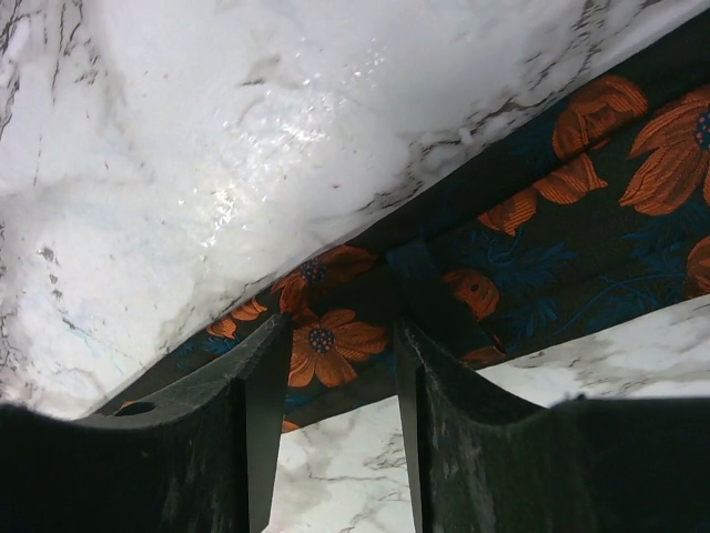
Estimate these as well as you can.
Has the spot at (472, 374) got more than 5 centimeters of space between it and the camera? yes
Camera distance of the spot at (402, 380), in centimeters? 12.4 centimeters
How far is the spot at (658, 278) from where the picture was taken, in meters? 0.125 meters
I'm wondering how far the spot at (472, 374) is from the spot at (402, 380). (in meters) 0.035 meters
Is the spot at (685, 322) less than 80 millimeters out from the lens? no
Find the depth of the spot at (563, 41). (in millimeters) 105 millimeters
